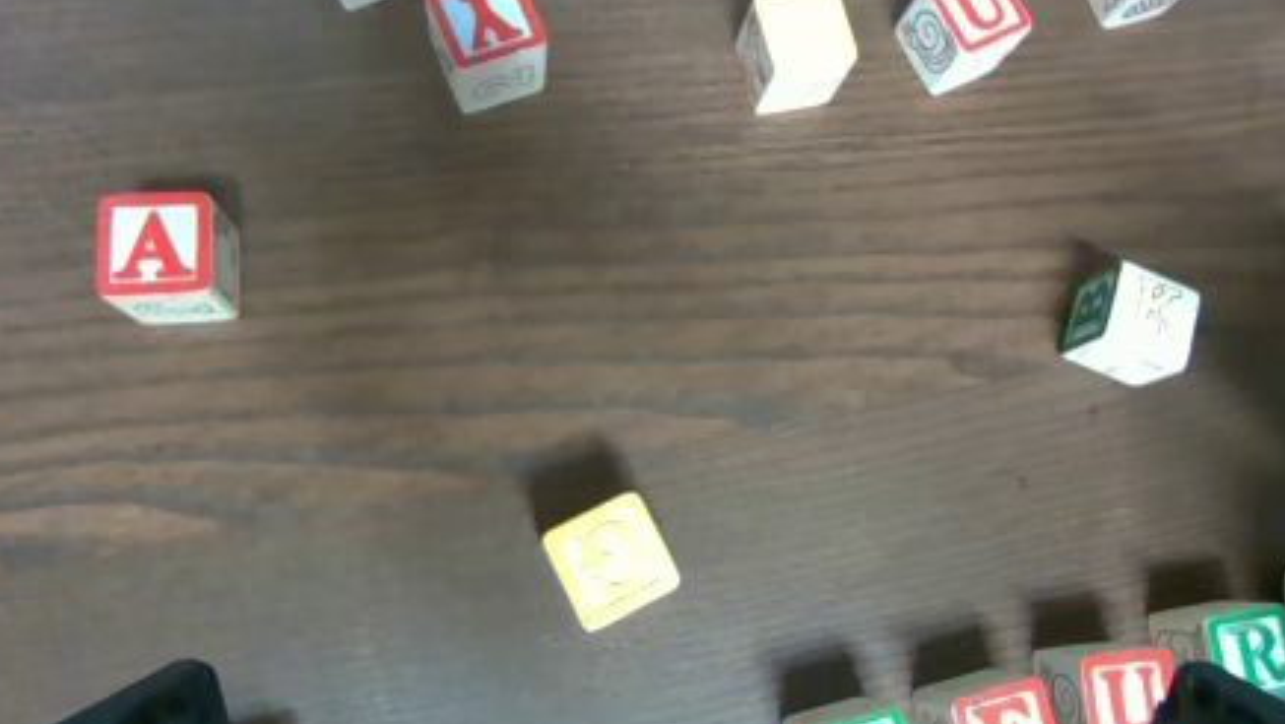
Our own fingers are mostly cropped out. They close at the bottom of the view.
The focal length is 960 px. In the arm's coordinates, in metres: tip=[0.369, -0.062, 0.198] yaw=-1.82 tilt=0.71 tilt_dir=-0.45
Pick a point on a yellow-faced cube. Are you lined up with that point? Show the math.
Yellow-faced cube: pixel (612, 565)
Spot straight below the gripper: (557, 647)
Error right in the picture ≈ 0.013 m
Error up in the picture ≈ 0.024 m
Picture right, in the arm's axes = (cos(yaw), sin(yaw)) = (cos(-1.82), sin(-1.82)) = (-0.247, -0.969)
Picture up, in the arm's axes = (-sin(yaw), cos(yaw)) = (0.969, -0.247)
Move = error right · picture right + error up · picture up = 0.013 · (-0.247, -0.969) + 0.024 · (0.969, -0.247) = (0.020, -0.019) m
New position = tip + move = (0.369, -0.062) + (0.020, -0.019) = (0.389, -0.081) m
Length of the move = √(0.020² + (-0.019)²) = 0.028 m
Lined up (within 0.02 m)? 0.028 ≥ 0.02, so no
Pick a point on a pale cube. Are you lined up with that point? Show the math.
Pale cube: pixel (1132, 308)
Spot straight below the gripper: (557, 647)
Error right in the picture ≈ 0.180 m
Error up in the picture ≈ 0.110 m
Picture right, in the arm's axes = (cos(yaw), sin(yaw)) = (cos(-1.82), sin(-1.82)) = (-0.247, -0.969)
Picture up, in the arm's axes = (-sin(yaw), cos(yaw)) = (0.969, -0.247)
Move = error right · picture right + error up · picture up = 0.180 · (-0.247, -0.969) + 0.110 · (0.969, -0.247) = (0.062, -0.202) m
New position = tip + move = (0.369, -0.062) + (0.062, -0.202) = (0.431, -0.264) m
Length of the move = √(0.062² + (-0.202)²) = 0.211 m
Lined up (within 0.02 m)? 0.211 ≥ 0.02, so no
